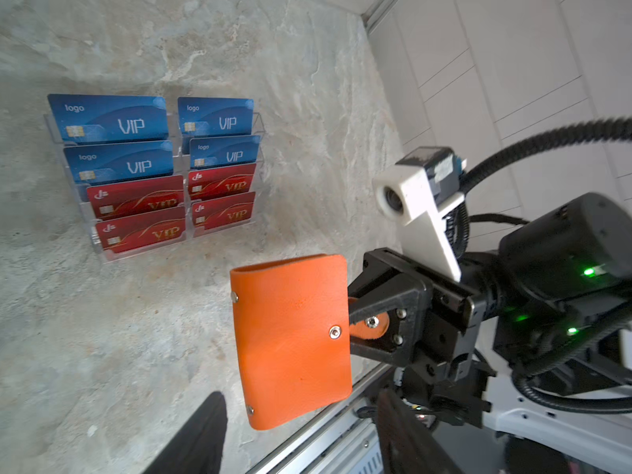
**Question:** Camera-to-snap stud seen at (334,332) range?
**Answer:** It's about 17.3 cm away.

**Question:** Camera-to-surface at (113,231) range?
**Answer:** It's about 26.0 cm away.

**Question:** Camera-to-surface at (307,354) range?
**Answer:** It's about 16.8 cm away.

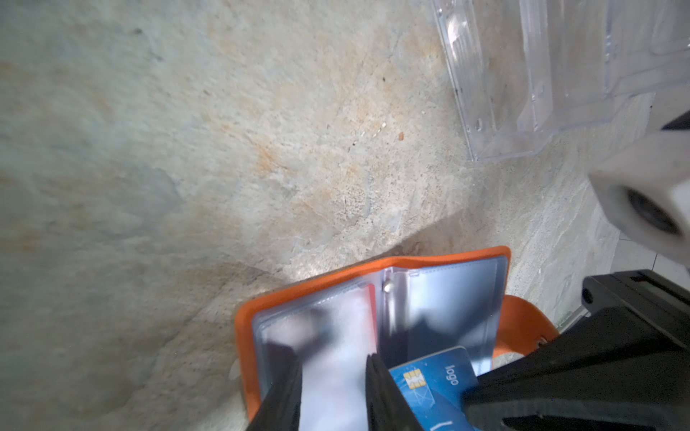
**Question:** Camera-to-surface at (349,359) range?
**Answer:** It's about 11.2 cm away.

**Question:** Camera-to-red card seen at (370,316) range?
**Answer:** It's about 11.6 cm away.

**Question:** Camera-to-surface at (295,397) range?
**Answer:** It's about 7.9 cm away.

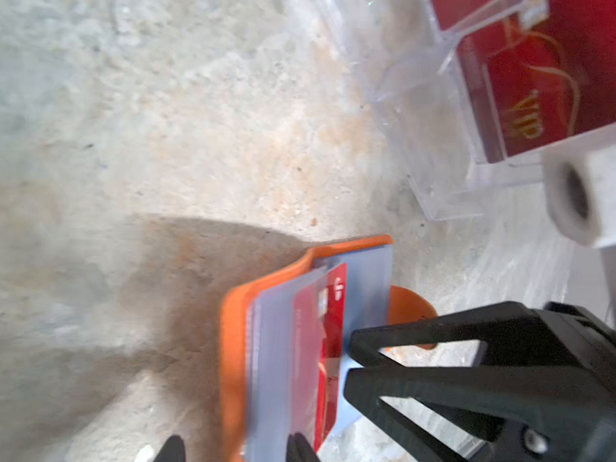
**Question:** Camera-to-surface at (168,382) range?
**Answer:** It's about 10.5 cm away.

**Question:** Camera-to-surface at (308,52) range?
**Answer:** It's about 14.6 cm away.

**Question:** Camera-to-surface at (88,319) range?
**Answer:** It's about 8.4 cm away.

